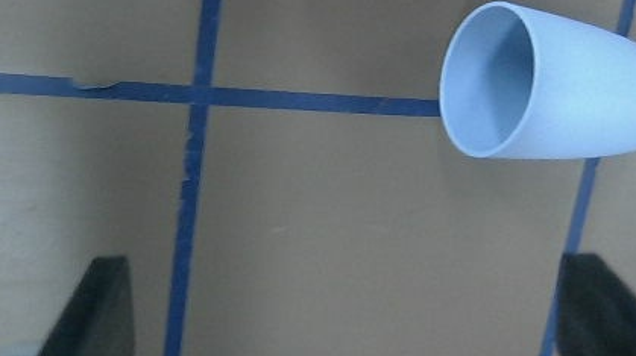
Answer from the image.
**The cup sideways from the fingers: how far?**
0.096 m to the right

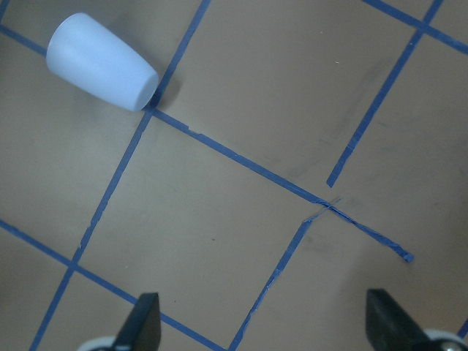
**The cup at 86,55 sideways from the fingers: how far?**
0.173 m to the left

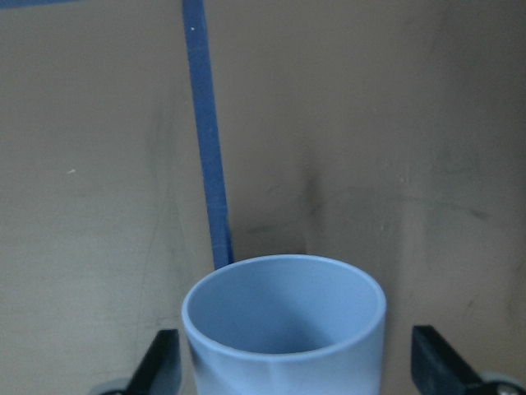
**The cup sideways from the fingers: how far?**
0.007 m to the left

